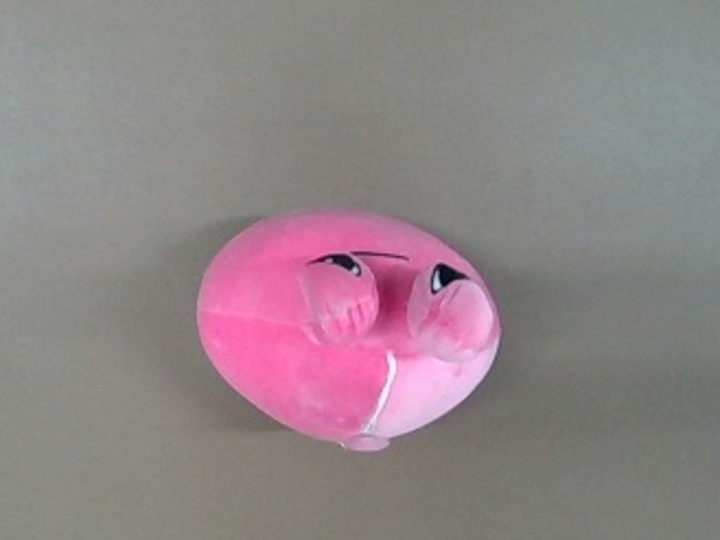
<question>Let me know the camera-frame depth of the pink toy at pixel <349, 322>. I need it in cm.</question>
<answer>roughly 44.1 cm</answer>
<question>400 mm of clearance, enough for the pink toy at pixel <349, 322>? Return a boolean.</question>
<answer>true</answer>
